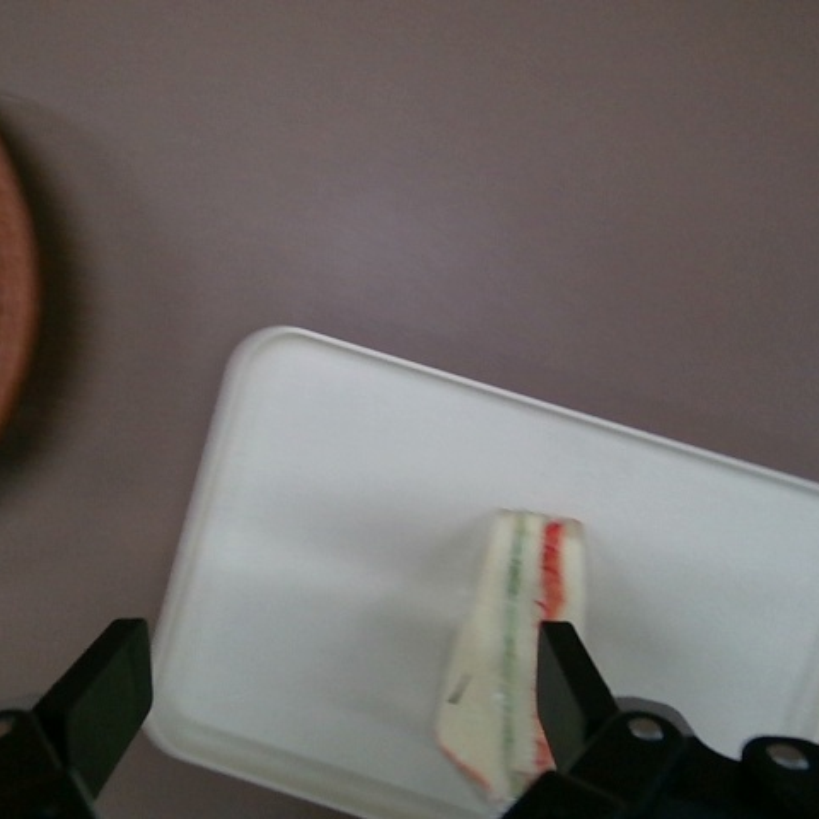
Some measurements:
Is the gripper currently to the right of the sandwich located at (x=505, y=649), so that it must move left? No
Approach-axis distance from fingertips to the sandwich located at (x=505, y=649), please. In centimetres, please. 15.0 cm
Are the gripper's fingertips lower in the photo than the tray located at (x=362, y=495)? Yes
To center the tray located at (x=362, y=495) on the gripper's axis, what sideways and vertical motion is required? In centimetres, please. Left: 0.8 cm; down: 2.9 cm
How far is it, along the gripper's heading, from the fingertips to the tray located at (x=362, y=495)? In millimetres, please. 218 mm
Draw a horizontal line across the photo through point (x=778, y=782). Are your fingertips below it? No
